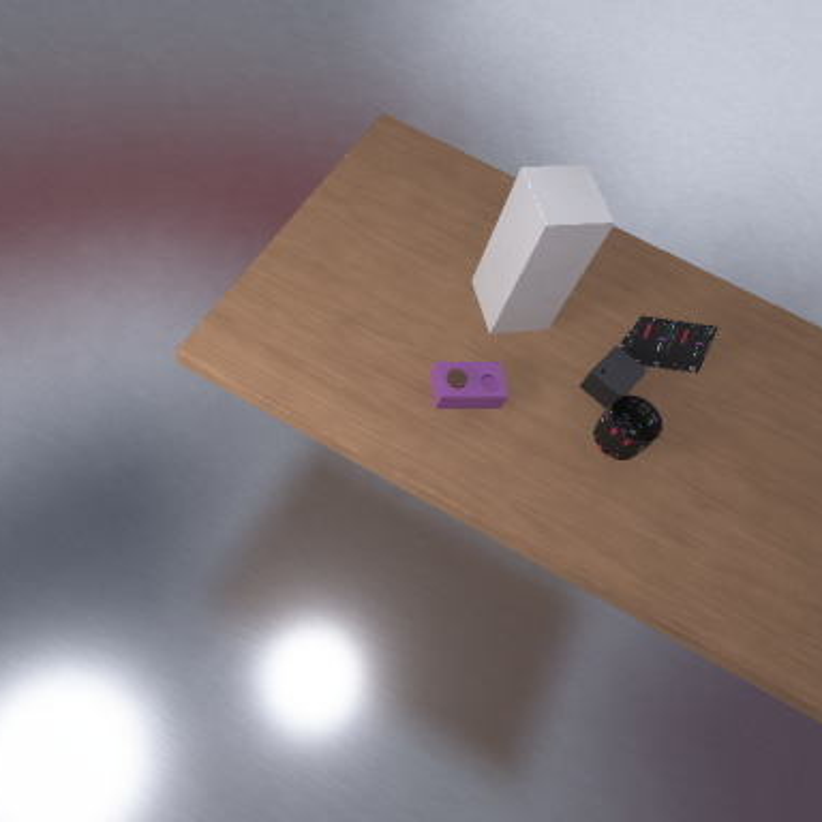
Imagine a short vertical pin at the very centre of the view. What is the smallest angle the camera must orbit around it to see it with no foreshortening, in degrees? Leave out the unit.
58
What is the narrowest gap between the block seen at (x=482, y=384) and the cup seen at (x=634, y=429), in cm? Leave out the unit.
12
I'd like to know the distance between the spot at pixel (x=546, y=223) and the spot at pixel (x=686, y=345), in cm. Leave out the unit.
32
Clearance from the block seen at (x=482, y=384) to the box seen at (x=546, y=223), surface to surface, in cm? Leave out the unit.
7
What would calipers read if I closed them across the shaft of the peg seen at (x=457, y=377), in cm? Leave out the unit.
3
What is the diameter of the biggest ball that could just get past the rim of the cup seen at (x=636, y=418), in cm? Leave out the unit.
7
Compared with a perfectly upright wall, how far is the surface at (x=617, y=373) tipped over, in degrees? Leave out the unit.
89
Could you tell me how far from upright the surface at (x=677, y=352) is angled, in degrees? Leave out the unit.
29
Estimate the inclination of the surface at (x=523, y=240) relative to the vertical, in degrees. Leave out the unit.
0
